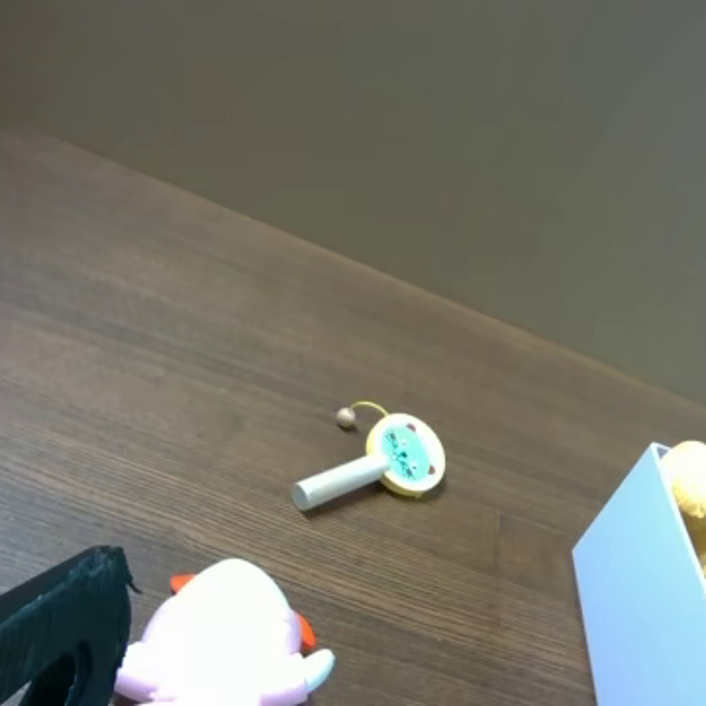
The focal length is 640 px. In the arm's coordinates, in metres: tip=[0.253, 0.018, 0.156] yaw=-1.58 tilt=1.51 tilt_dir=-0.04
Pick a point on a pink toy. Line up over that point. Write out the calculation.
Pink toy: pixel (216, 655)
Going straight down, the gripper lands: below the image
Gap right in the image ≈ -0.023 m
Gap up in the image ≈ 0.065 m
Image right, in the arm's axes = (cos(yaw), sin(yaw)) = (cos(-1.58), sin(-1.58)) = (-0.009, -1.000)
Image up, in the arm's axes = (-sin(yaw), cos(yaw)) = (1.000, -0.009)
Move = gap right * image right + gap up * image up = -0.023 * (-0.009, -1.000) + 0.065 * (1.000, -0.009) = (0.065, 0.022) m
New position = tip + move = (0.253, 0.018) + (0.065, 0.022) = (0.318, 0.040) m
Length of the move = sqrt(0.065^2 + 0.022^2) = 0.069 m
Already lined up (within 0.02 m)? 0.069 >= 0.02, so no
